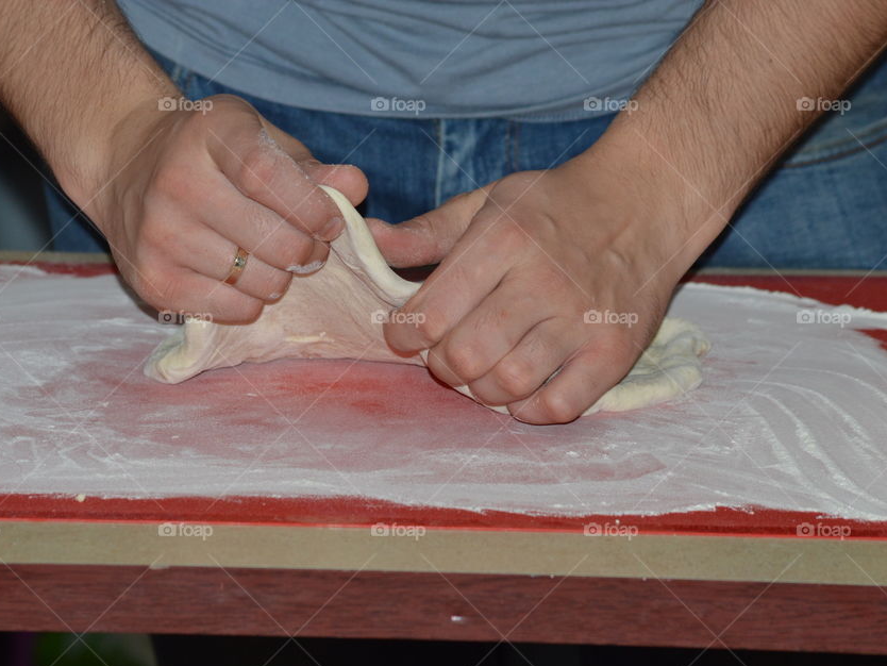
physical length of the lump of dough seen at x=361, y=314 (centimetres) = 26
